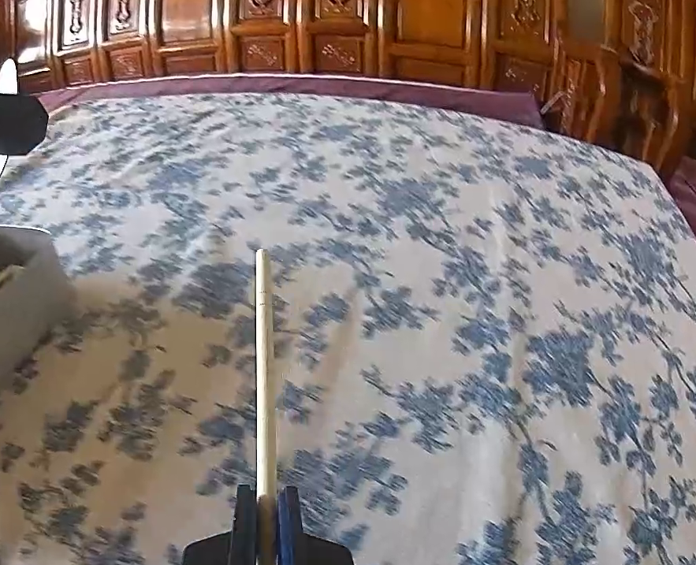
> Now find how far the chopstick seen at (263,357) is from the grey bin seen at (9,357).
approx 21.4 centimeters
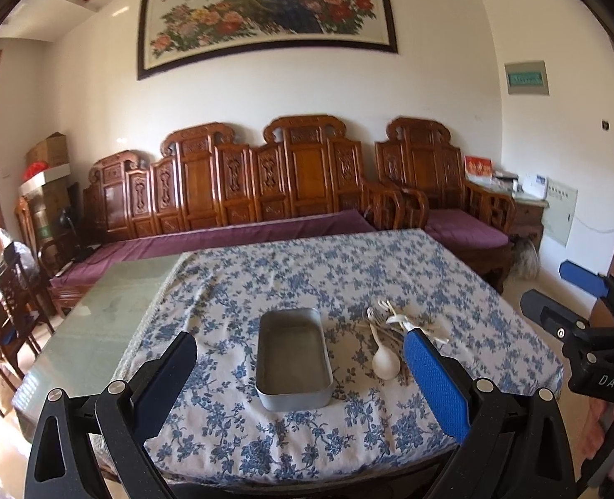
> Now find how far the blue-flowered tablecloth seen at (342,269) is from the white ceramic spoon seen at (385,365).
approx 38.6 centimeters
